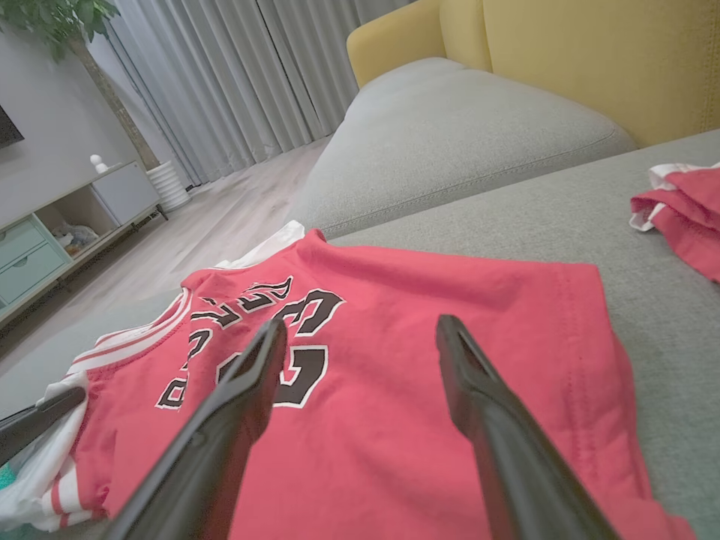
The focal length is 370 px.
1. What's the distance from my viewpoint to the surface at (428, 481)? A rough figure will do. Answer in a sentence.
I'd say 138 mm.
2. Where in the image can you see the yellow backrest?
(625, 59)
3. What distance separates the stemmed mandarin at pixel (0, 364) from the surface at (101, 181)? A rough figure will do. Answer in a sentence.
I can't spot any stemmed mandarin.
